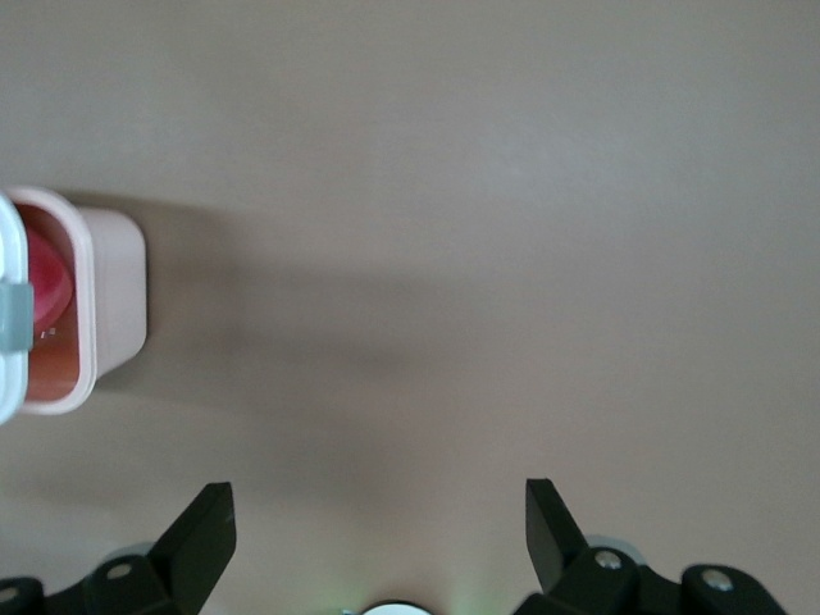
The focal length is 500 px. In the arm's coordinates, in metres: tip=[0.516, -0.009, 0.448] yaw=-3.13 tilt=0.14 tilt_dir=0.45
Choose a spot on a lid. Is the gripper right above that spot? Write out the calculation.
Lid: at (16, 288)
Spot straight below the gripper: (448, 293)
Offset right in the picture ≈ -0.345 m
Offset up in the picture ≈ 0.036 m
Picture right, in the arm's axes = (cos(yaw), sin(yaw)) = (cos(-3.13), sin(-3.13)) = (-1.000, -0.012)
Picture up, in the arm's axes = (-sin(yaw), cos(yaw)) = (0.012, -1.000)
Move = offset right * picture right + offset up * picture up = -0.345 * (-1.000, -0.012) + 0.036 * (0.012, -1.000) = (0.345, -0.032) m
Target = tip + move = (0.516, -0.009) + (0.345, -0.032) = (0.861, -0.041) m
Distance to move = sqrt(0.345^2 + (-0.032)^2) = 0.346 m
Lined up (within 0.02 m)? 0.346 >= 0.02, so no
